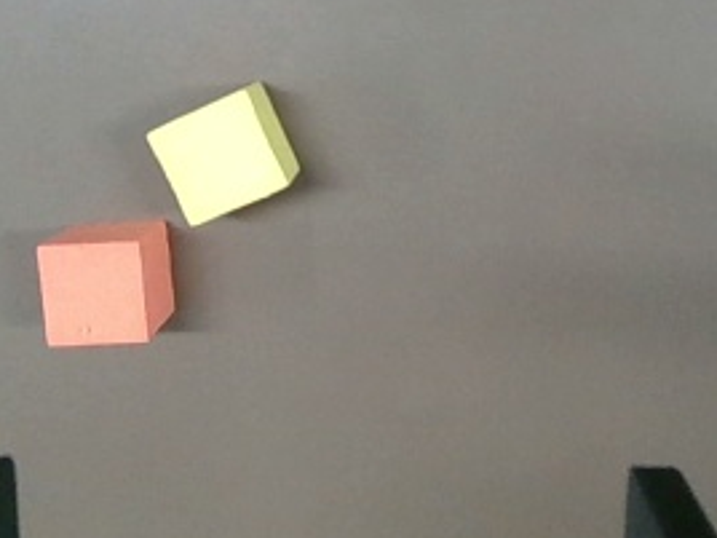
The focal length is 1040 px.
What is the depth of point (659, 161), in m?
0.632
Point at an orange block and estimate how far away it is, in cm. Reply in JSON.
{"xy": [103, 271], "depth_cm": 58.9}
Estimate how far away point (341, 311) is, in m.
0.650
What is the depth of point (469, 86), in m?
0.630
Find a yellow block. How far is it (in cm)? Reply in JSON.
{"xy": [228, 159], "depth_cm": 58.0}
